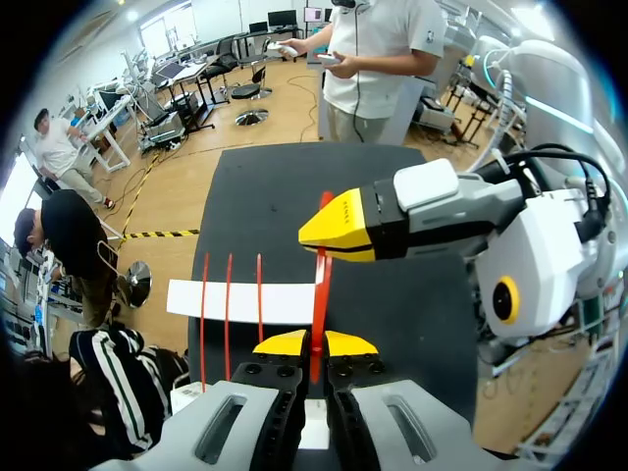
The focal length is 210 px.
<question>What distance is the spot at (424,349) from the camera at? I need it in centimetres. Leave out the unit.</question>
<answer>37.0</answer>
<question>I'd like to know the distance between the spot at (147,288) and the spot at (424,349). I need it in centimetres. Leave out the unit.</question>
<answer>169.7</answer>
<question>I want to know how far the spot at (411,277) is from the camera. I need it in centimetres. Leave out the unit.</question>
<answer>44.0</answer>
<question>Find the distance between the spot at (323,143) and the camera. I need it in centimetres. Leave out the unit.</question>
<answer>61.0</answer>
